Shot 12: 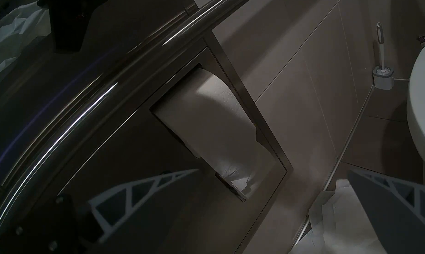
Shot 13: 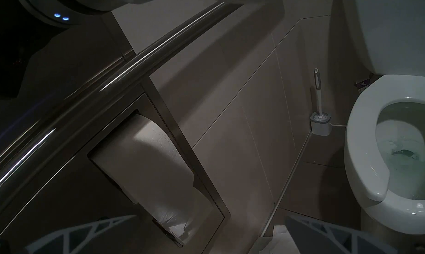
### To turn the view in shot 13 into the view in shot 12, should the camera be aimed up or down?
Down.

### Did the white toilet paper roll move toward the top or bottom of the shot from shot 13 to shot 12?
Top.

